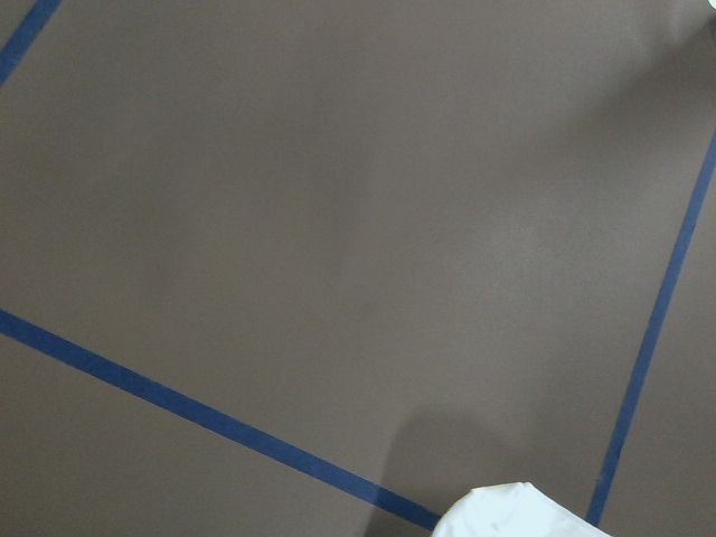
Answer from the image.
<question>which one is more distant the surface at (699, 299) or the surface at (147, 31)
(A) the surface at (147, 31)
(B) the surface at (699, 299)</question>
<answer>B</answer>
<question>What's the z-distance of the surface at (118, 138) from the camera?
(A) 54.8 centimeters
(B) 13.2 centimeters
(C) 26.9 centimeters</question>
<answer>C</answer>
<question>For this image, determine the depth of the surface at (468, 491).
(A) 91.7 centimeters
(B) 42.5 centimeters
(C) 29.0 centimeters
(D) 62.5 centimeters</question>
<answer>C</answer>
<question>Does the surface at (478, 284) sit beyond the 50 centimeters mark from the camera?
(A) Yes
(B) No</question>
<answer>B</answer>
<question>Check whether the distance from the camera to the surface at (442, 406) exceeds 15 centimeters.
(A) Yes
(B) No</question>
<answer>A</answer>
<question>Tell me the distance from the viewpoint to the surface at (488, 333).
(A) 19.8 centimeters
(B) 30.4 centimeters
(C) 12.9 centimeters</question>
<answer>B</answer>
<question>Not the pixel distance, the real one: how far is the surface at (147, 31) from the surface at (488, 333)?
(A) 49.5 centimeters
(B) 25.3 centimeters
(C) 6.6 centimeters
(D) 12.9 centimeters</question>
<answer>B</answer>
